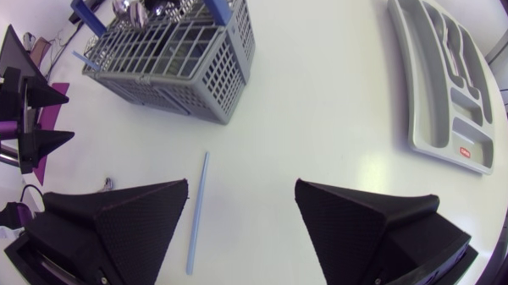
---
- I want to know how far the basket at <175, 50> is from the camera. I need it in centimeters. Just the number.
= 15.1
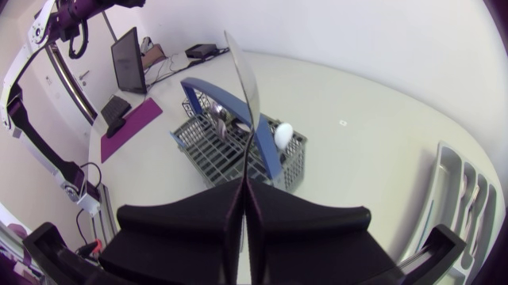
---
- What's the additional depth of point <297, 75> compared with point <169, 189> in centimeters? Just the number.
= 21.5
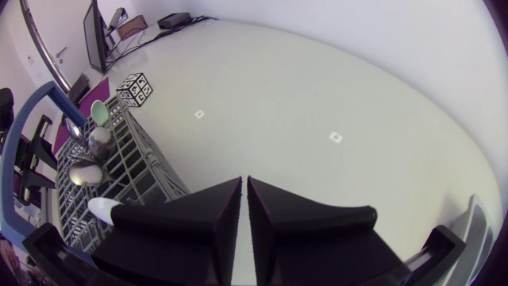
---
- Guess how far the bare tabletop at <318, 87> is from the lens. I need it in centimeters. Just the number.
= 31.1
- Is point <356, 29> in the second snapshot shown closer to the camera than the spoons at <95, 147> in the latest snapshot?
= No.
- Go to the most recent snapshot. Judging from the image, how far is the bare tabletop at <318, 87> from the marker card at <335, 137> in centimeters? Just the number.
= 11.4
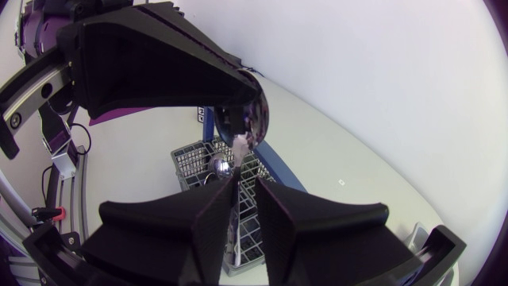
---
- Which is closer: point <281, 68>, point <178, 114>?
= point <178, 114>
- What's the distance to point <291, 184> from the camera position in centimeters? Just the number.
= 15.3
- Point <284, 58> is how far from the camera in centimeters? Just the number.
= 83.4
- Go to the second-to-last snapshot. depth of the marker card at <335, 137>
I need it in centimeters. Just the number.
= 24.3
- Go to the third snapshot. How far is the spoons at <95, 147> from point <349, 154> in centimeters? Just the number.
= 30.8
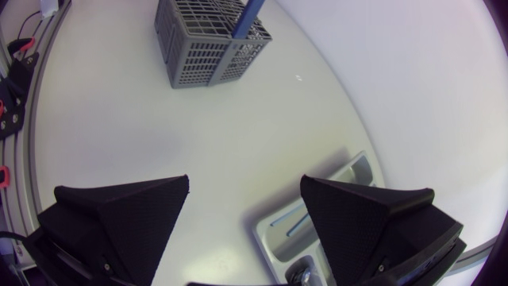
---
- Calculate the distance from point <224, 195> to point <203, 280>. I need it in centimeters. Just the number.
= 13.6
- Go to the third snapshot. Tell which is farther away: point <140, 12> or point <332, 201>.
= point <140, 12>
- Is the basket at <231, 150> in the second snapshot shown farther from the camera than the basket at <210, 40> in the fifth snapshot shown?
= Yes.
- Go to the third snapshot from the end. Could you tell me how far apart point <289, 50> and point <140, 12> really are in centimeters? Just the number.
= 212.4
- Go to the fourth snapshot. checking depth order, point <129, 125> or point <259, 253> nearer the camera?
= point <259, 253>
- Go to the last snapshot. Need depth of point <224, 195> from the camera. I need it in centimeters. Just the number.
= 25.3
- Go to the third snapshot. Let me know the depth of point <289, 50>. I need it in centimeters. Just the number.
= 40.8
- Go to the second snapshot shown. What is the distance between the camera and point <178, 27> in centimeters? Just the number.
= 129.4
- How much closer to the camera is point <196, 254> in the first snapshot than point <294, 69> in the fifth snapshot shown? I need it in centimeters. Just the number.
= 26.5
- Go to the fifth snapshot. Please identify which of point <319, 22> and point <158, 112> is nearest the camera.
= point <158, 112>
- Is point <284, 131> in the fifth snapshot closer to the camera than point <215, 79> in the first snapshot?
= No.
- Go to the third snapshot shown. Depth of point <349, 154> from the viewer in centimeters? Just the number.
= 22.3
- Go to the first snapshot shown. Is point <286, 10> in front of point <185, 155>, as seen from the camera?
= No.
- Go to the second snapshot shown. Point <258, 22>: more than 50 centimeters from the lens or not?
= Yes.
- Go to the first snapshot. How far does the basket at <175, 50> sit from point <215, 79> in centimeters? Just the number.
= 4.9
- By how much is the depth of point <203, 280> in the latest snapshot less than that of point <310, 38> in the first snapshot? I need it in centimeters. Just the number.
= 9.0
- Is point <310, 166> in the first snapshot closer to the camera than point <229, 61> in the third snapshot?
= Yes.
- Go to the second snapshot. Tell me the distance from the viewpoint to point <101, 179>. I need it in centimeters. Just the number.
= 48.4
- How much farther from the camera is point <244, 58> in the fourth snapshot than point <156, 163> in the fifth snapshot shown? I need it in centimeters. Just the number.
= 87.3
